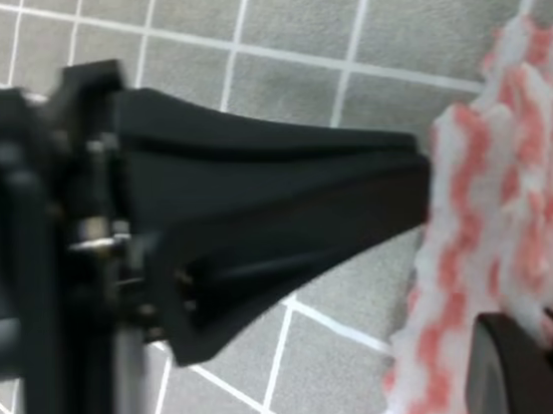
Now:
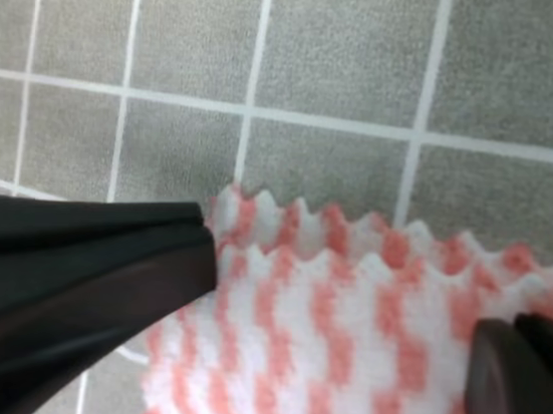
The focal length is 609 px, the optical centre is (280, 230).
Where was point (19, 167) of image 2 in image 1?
[237, 27]
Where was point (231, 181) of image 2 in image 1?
[516, 15]
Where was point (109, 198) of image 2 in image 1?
[348, 50]
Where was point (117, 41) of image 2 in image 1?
out of view
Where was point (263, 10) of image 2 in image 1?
out of view
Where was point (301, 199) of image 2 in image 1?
out of view
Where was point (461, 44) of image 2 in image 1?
out of view
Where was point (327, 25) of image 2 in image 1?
out of view
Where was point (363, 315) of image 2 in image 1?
out of view
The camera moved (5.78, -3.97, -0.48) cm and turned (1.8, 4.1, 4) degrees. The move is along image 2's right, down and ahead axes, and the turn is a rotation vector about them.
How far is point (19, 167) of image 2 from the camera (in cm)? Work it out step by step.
In image 1: (237, 27)
Lens distortion: small
Without the rotation = (237, 27) rotated by (-1.8, -4.1, -4) degrees = (180, 51)
Parallax in x = 180 - 19 = 161 px
Pixels from centre = 180 - 280 = -100 px
Depth = (focal length × move right - pixels from centre × move ahead) / parallax = (609 × 5.78 - (-100) × (-0.48)) / 161 = (3520.02 - 48) / 161 = 3472.02 / 161 = 21.6 cm
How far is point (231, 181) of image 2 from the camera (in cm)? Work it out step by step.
In image 1: (516, 15)
Lens distortion: small
Without the rotation = (516, 15) rotated by (-1.8, -4.1, -4) degrees = (451, 27)
Parallax in x = 451 - 231 = 220 px
Pixels from centre = 451 - 280 = 171 px
Depth = (focal length × move right - pixels from centre × move ahead) / parallax = (609 × 5.78 - 171 × (-0.48)) / 220 = (3520.02 - (-82.08)) / 220 = 3602.1 / 220 = 16.4 cm
